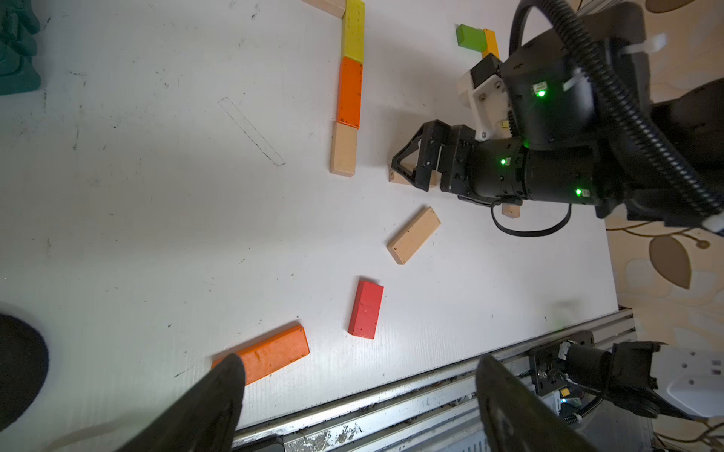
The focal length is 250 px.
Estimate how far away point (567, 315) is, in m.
0.49
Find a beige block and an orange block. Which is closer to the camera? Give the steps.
Beige block: at (413, 236), depth ≈ 34.0 cm
Orange block: at (285, 347), depth ≈ 25.8 cm
Depths: 25.8 < 34.0
Closer: orange block
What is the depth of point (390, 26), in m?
0.39
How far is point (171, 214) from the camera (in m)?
0.24
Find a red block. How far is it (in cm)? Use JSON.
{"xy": [368, 298], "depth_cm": 30.3}
